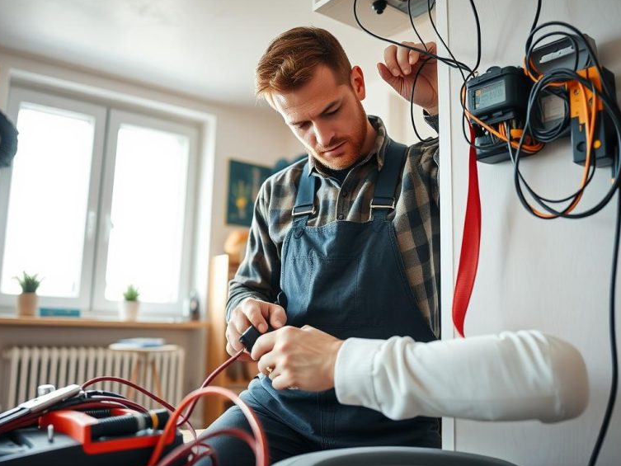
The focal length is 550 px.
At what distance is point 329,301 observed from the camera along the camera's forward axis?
1142 mm

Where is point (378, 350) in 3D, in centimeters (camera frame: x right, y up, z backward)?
(8, -14, -66)

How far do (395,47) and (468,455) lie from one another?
77 cm

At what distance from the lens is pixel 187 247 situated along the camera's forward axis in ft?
13.9

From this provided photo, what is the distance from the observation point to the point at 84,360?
11.4 ft

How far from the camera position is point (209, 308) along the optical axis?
400 cm

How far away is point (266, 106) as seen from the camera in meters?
4.48

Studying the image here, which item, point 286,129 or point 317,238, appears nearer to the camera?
point 317,238

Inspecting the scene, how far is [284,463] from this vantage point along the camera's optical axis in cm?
66

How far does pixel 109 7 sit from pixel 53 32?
53 cm

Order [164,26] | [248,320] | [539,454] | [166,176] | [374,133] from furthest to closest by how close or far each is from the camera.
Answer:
[166,176], [164,26], [374,133], [248,320], [539,454]

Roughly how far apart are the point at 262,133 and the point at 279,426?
3677mm

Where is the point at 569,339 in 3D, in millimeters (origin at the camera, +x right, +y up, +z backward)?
(340, -140, -730)

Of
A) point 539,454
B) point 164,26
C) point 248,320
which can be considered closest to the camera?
point 539,454

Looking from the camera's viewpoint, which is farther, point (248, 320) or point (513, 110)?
point (248, 320)

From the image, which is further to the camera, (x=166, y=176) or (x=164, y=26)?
(x=166, y=176)

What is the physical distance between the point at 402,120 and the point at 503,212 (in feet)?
10.4

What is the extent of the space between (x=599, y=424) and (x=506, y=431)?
0.13m

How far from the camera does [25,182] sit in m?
3.60

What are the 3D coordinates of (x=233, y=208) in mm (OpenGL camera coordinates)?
(-603, 194, -4282)

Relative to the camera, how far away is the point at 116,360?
3588 millimetres

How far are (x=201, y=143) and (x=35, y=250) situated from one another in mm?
1514

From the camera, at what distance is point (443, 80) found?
0.95 meters
